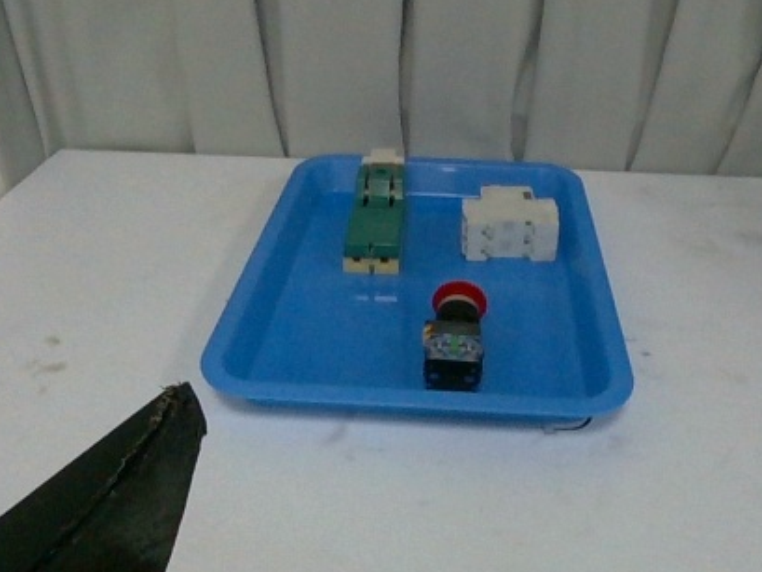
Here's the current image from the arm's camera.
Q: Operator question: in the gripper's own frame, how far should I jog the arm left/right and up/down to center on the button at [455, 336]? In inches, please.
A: 0.5 in to the right, 8.8 in down
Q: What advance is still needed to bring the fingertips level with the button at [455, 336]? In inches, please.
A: 12.0 in
